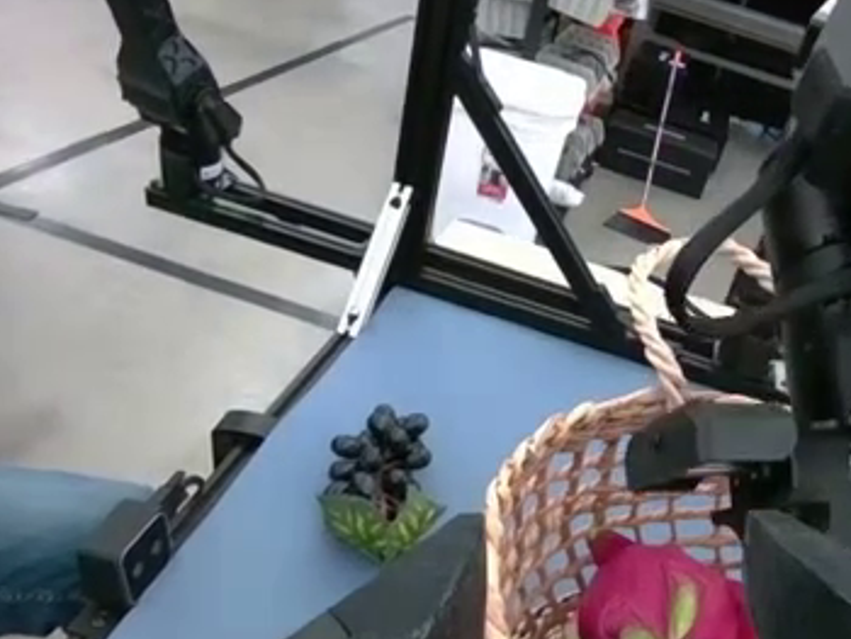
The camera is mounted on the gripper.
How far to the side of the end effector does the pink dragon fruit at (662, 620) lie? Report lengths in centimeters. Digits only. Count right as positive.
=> +5.0
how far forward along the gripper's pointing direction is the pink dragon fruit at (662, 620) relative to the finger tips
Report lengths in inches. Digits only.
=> 9.1
